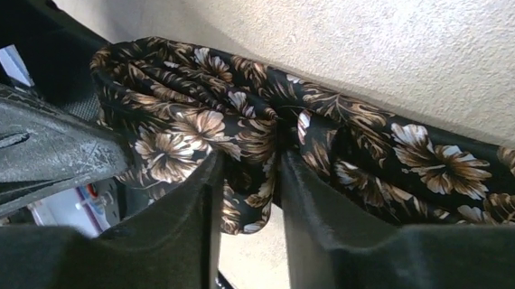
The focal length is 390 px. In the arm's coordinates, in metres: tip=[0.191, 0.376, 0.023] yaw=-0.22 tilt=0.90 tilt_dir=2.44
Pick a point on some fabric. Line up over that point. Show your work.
Fabric: pixel (192, 99)
Where the gripper would land: (279, 143)
Offset right in the image: about -0.022 m
Offset up in the image: about 0.020 m
Image right, in the arm's axes = (cos(yaw), sin(yaw)) = (cos(-0.22), sin(-0.22)) = (0.976, -0.218)
Image up, in the arm's axes = (-sin(yaw), cos(yaw)) = (0.218, 0.976)
Move = offset right * image right + offset up * image up = -0.022 * (0.976, -0.218) + 0.020 * (0.218, 0.976) = (-0.017, 0.024) m
New position = tip + move = (0.191, 0.376) + (-0.017, 0.024) = (0.174, 0.400) m
Length of the move = sqrt((-0.017)^2 + 0.024^2) = 0.029 m
Lined up before the move (within 0.02 m)? 0.029 >= 0.02, so no
